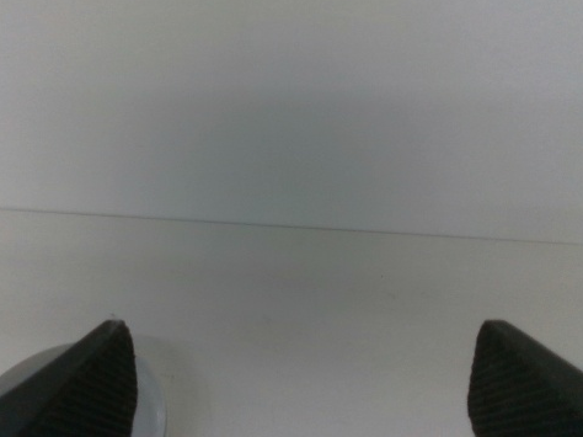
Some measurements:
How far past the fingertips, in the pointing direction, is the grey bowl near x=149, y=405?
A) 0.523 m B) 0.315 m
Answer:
B
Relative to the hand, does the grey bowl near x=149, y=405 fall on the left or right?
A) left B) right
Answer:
A
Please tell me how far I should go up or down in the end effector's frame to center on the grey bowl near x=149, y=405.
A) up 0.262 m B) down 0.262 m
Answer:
B
